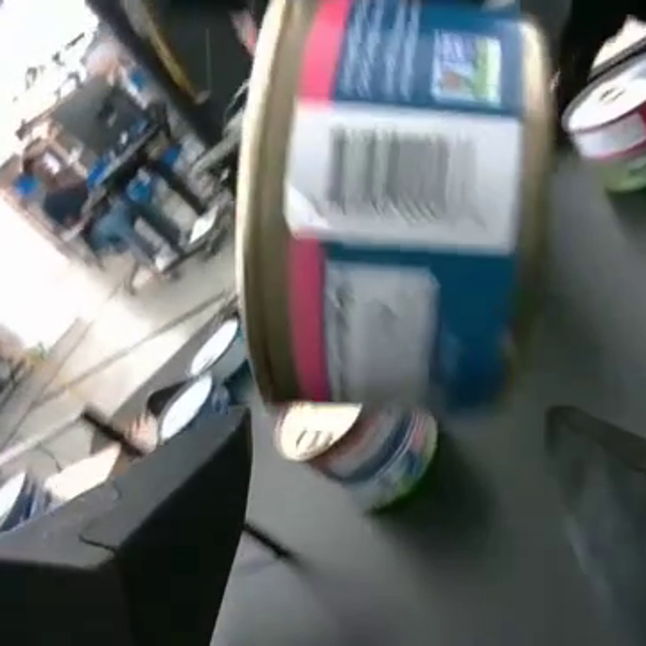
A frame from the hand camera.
required lateral move for the tin at (636,126): right
end effector approach offset of the tin at (636,126): 334mm
Wrist-cam up/down from the gripper axis toward the tin at (636,126): up
